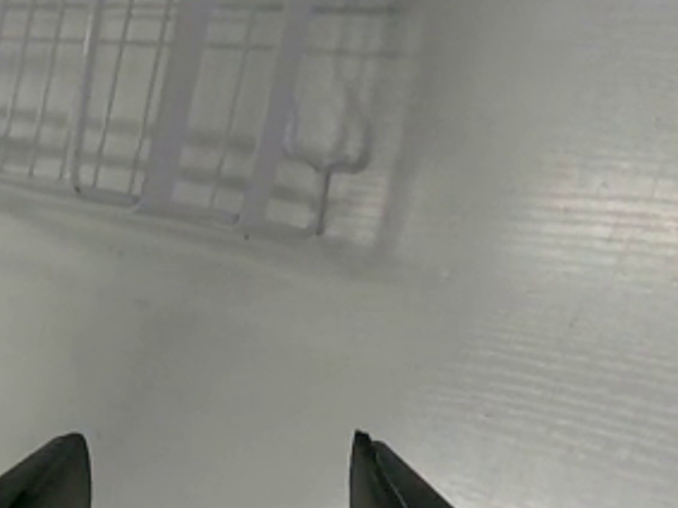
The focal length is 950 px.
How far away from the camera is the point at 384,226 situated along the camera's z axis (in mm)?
401

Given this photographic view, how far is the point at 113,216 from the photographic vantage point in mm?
502

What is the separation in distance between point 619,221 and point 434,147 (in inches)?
3.26

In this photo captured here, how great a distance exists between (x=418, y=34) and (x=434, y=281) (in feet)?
0.34

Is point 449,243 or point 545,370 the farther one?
point 449,243

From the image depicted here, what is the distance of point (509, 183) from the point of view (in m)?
0.37

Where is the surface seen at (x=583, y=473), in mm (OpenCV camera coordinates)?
(87, 79, 340)

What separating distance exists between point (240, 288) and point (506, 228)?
13.6 cm

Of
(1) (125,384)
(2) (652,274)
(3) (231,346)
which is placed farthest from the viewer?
(1) (125,384)

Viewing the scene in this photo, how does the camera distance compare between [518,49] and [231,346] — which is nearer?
[518,49]

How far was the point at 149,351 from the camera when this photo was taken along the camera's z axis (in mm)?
476

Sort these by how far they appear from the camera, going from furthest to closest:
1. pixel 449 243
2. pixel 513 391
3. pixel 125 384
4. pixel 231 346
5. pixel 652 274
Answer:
pixel 125 384 → pixel 231 346 → pixel 449 243 → pixel 513 391 → pixel 652 274

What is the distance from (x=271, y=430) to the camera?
1.390 ft

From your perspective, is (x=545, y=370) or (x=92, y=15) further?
(x=92, y=15)

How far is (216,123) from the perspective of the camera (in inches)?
18.28

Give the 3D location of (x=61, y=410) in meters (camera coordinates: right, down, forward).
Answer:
(-0.157, 0.088, 0.513)

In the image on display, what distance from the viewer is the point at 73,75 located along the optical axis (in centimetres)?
53.5

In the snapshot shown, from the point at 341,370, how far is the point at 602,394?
0.372 ft

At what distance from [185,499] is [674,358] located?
24.1 cm

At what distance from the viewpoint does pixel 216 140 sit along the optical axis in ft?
1.52

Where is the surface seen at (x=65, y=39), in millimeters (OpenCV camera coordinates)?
(-158, -123, 541)

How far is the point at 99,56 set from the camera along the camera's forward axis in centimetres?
52.2

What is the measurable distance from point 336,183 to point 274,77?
6.5 centimetres
